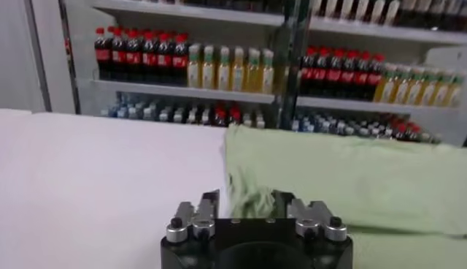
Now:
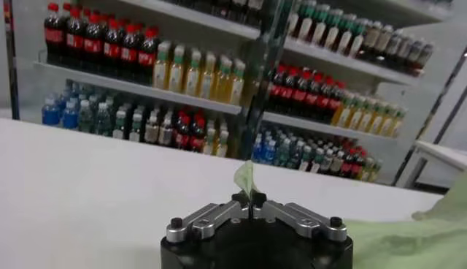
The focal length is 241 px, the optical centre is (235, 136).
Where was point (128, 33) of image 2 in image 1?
[162, 41]
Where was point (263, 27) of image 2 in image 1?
[287, 12]
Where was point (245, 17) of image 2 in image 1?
[267, 6]
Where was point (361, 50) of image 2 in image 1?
[399, 16]
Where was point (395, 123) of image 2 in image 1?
[452, 90]
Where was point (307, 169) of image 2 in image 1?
hidden
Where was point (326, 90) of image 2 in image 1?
[363, 65]
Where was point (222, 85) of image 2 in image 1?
[252, 76]
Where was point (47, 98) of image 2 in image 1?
[102, 109]
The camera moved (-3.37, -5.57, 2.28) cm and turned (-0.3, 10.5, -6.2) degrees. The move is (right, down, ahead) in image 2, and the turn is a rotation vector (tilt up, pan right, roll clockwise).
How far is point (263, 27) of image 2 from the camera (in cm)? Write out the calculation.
In image 1: (287, 12)
Lens distortion: small
Without the rotation = (287, 12) rotated by (0.3, -10.5, 6.2) degrees = (255, 18)
Parallax in y = 18 − 27 = -9 px, too small to triangulate
Depth ≈ 106.7 cm
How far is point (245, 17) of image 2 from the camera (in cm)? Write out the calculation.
In image 1: (267, 6)
Lens distortion: small
Without the rotation = (267, 6) rotated by (0.3, -10.5, 6.2) degrees = (237, 8)
Parallax in y = 8 − 17 = -9 px, too small to triangulate
Depth ≈ 110.4 cm
